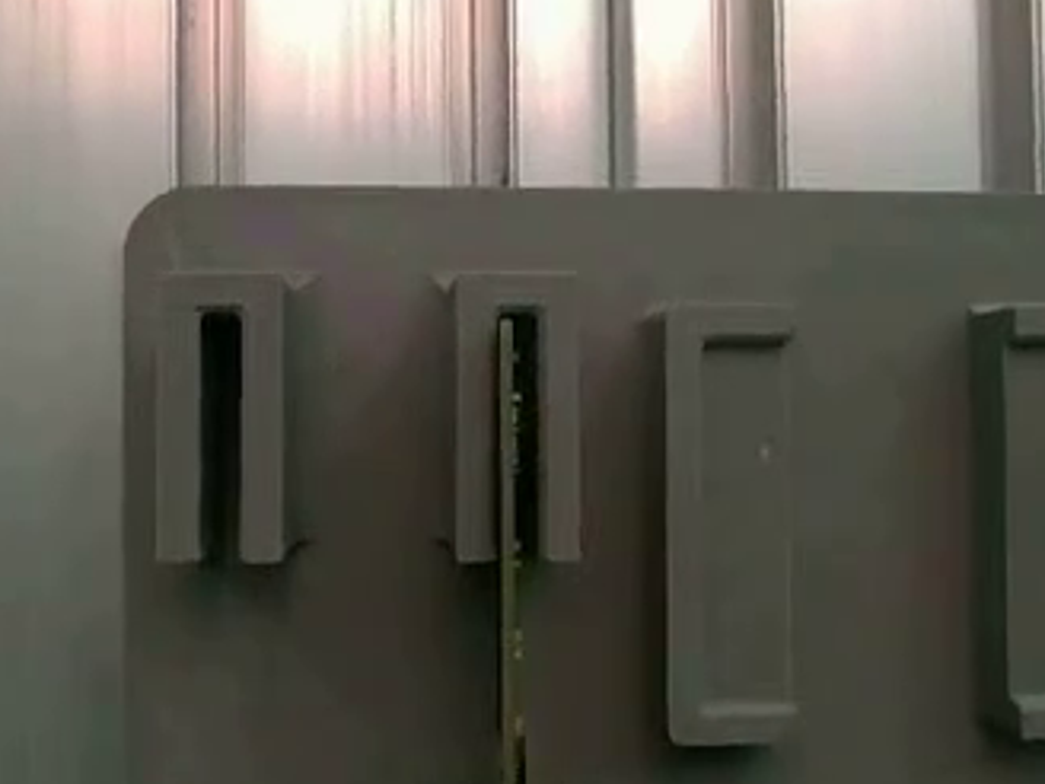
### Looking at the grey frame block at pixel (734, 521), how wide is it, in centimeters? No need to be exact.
Something like 2 cm.

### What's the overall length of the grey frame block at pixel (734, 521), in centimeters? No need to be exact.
around 6 cm

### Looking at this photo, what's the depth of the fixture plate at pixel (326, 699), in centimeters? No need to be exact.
About 17 cm from the camera.

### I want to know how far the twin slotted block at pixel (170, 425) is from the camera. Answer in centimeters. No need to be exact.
Looks like 16 cm.

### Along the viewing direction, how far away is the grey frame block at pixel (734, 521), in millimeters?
It's 169 mm away.

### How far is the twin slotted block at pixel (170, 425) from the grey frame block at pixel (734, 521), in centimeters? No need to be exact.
About 7 cm apart.

